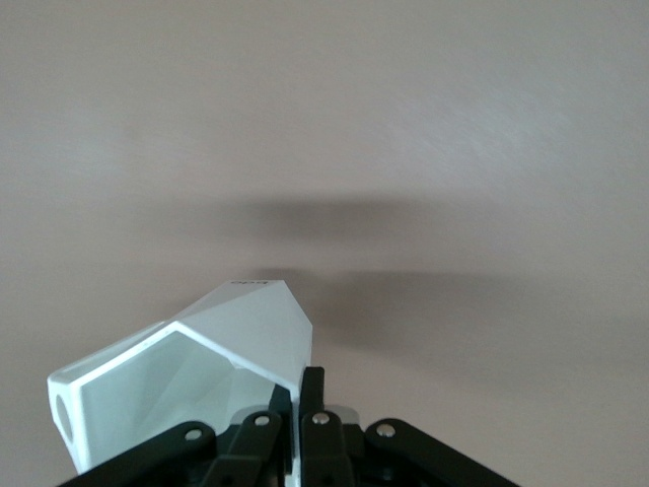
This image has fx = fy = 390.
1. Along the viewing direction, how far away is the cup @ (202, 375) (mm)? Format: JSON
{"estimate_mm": 196}
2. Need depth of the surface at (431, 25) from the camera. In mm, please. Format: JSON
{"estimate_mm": 240}
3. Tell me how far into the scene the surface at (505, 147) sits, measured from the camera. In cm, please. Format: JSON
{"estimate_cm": 24.4}
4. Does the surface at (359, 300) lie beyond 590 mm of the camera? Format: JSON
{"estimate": false}
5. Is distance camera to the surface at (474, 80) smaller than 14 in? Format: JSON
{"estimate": true}
